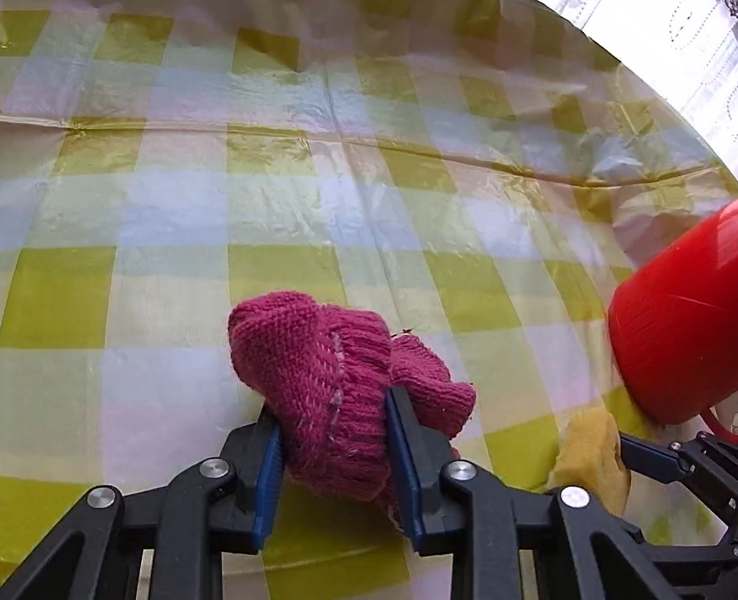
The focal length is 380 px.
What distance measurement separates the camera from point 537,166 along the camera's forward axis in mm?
349

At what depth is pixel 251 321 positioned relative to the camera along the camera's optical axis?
9.7 centimetres

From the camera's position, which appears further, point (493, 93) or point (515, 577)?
point (493, 93)

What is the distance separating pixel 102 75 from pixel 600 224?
48.2cm

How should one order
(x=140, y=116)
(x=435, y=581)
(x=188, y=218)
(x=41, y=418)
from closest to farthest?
(x=41, y=418) < (x=435, y=581) < (x=188, y=218) < (x=140, y=116)

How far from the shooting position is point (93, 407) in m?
0.118

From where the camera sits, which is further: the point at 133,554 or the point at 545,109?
the point at 545,109

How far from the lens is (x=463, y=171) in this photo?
300 millimetres

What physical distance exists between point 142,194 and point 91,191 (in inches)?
1.26

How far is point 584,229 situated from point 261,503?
378mm

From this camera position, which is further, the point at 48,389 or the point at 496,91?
the point at 496,91

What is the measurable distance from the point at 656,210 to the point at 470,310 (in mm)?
313

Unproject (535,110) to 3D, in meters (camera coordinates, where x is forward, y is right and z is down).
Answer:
(0.363, 0.190, -0.208)

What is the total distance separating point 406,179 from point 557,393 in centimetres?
17.6

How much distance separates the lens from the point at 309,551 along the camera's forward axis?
4.81 inches

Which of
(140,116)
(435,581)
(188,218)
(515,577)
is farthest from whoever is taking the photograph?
(140,116)

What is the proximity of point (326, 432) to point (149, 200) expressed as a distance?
0.161 meters

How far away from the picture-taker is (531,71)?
0.368 metres

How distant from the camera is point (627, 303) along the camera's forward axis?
25.2cm

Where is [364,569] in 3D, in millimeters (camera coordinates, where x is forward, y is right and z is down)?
(125, 1, 106)

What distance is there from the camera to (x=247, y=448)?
0.280 ft

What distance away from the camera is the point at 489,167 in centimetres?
32.0

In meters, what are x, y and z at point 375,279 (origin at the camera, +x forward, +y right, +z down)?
(0.203, 0.003, -0.011)
